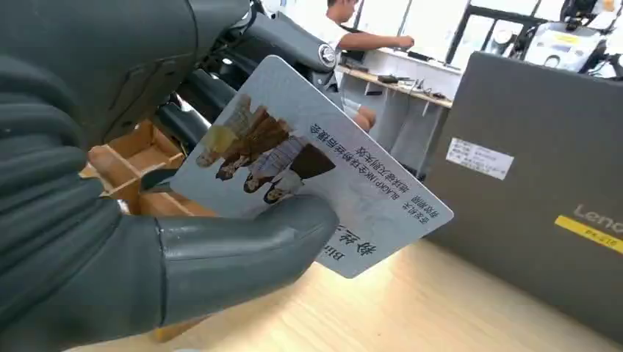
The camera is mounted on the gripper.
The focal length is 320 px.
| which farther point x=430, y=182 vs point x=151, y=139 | point x=430, y=182 |
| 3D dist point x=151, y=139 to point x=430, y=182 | 12.9 inches |
